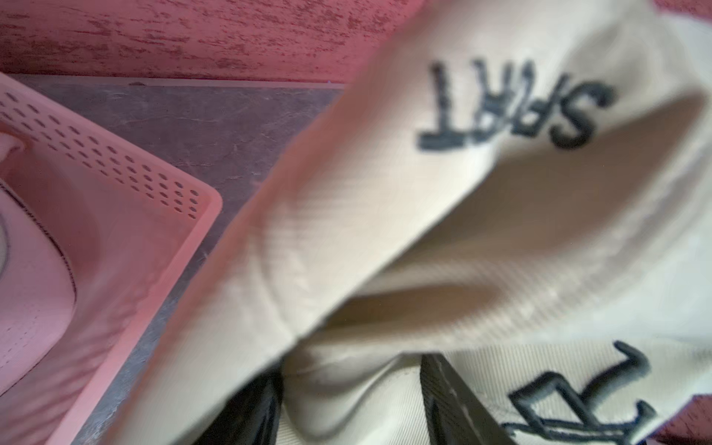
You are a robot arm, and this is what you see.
Q: what is distance of the pink basket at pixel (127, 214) to the camera
I need it in millimetres.
A: 266 millimeters
Q: Quick one: lateral offset from the jaws to the pink basket? I need it in millimetres.
A: Left: 240 millimeters
